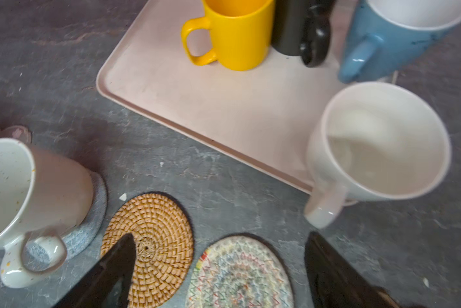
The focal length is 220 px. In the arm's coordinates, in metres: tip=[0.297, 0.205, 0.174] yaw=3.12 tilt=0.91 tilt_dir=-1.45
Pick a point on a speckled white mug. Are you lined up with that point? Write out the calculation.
Speckled white mug: at (17, 195)
Going straight down, the gripper lands at: (241, 236)
Offset right in the image: about -0.258 m
Offset up in the image: about 0.041 m
Image right, in the arm's axes = (cos(yaw), sin(yaw)) = (cos(3.12), sin(3.12)) = (-1.000, 0.022)
Image up, in the arm's axes = (-sin(yaw), cos(yaw)) = (-0.022, -1.000)
Move = offset right * image right + offset up * image up = -0.258 * (-1.000, 0.022) + 0.041 * (-0.022, -1.000) = (0.257, -0.047) m
Goal = tip + move = (0.297, 0.205) + (0.257, -0.047) = (0.554, 0.158) m
Distance to move = sqrt(0.257^2 + (-0.047)^2) = 0.261 m
Lined up (within 0.02 m)? 0.261 >= 0.02, so no
